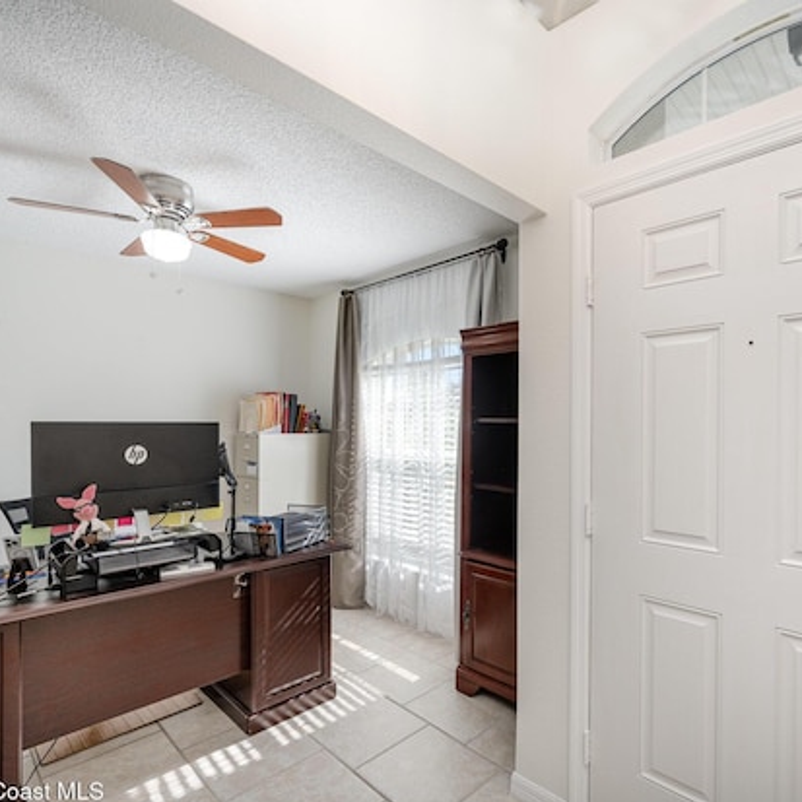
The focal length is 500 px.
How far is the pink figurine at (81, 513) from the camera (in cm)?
189.2
